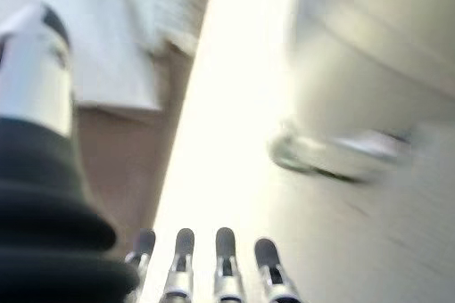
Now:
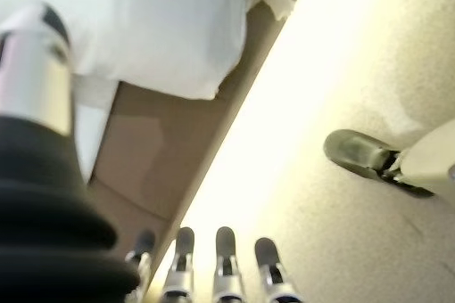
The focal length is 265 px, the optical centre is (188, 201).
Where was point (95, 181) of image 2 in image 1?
hidden
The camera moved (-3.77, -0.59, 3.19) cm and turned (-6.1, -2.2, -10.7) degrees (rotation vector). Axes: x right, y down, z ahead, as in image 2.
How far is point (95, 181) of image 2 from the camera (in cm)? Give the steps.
Same point in image 1: hidden, so can't triangulate
Depth by eye ≈ 38.5 cm
